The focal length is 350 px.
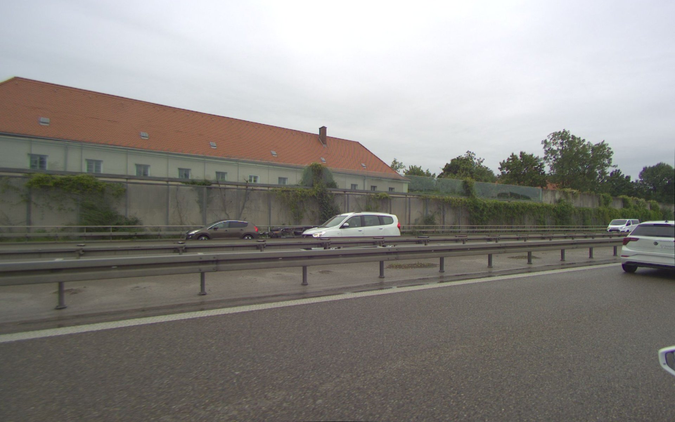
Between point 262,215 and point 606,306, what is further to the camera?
point 262,215

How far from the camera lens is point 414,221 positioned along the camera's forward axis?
51.4 feet

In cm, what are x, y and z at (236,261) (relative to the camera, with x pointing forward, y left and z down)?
(613, 184, 81)

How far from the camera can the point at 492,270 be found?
29.5 ft

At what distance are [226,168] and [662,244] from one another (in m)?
31.0

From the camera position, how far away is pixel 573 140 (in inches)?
2409

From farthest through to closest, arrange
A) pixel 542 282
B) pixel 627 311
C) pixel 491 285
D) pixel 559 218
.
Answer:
pixel 559 218
pixel 542 282
pixel 491 285
pixel 627 311

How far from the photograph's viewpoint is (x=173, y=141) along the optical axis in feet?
101

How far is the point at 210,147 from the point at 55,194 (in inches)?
523

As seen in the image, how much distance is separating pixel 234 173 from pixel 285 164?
544cm

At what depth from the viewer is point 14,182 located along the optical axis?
2074cm

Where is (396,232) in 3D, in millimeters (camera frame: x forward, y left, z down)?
(12290, -1995, 664)

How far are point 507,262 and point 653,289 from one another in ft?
12.3

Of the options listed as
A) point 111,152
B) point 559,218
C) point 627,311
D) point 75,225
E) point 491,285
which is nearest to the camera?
point 627,311

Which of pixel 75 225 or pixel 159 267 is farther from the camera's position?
pixel 75 225

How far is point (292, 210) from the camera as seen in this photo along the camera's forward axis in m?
29.3

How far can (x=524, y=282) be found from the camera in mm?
7419

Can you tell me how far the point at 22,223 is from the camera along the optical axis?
64.2 feet

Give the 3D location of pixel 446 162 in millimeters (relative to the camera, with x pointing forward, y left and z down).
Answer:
(56314, -17300, -8008)

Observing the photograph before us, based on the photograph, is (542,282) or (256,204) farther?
(256,204)

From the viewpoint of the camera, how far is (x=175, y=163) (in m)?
29.8

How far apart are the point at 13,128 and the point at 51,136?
2138mm

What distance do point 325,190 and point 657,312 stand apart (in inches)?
1036
